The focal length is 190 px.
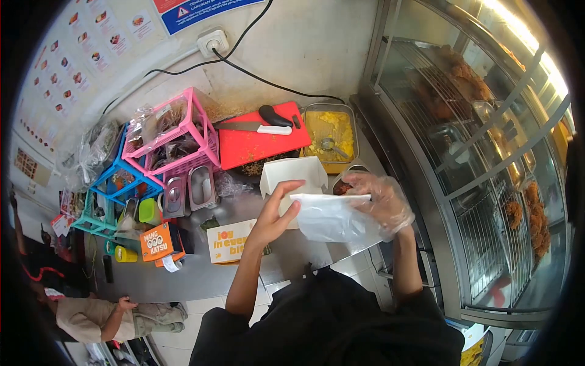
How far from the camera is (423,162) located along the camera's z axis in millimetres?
530

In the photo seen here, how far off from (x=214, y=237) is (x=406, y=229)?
0.508m

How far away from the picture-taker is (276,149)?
2.210 feet

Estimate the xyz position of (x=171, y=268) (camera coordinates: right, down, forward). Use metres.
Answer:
(-0.473, 0.336, 0.546)

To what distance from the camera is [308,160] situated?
59.5 centimetres

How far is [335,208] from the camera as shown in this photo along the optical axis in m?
0.322

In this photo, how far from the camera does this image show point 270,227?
0.312m

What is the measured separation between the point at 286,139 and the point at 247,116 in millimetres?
286

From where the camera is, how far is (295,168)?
23.52 inches

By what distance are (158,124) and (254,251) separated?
0.477 m

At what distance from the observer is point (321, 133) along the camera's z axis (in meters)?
0.773

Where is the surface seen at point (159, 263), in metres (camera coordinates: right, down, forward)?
(-0.533, 0.327, 0.542)

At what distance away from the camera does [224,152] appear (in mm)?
698

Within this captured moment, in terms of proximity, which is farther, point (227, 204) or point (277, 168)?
point (227, 204)

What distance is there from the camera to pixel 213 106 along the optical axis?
2.186 ft

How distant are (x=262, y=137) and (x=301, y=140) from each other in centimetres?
15.1

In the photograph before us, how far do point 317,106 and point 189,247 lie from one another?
837mm

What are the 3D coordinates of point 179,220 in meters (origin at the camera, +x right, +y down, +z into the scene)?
(-0.513, 0.178, 0.706)

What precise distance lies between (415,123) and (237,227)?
0.698m
